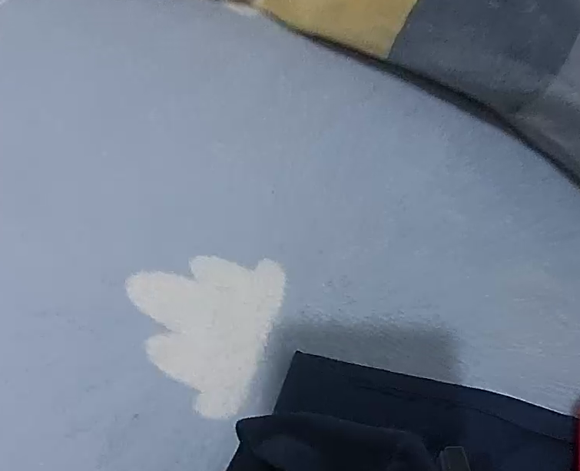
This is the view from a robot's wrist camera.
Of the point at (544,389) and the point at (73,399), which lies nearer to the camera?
the point at (73,399)
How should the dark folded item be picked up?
Pinch a raised edge gently
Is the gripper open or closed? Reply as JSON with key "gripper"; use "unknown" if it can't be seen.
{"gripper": "unknown"}
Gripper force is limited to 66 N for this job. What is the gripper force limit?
The gripper force limit is 66 N.
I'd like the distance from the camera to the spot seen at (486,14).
33.4 cm
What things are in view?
Pale blue fabric with white shape, dark item, yellow and grey patterned fabric
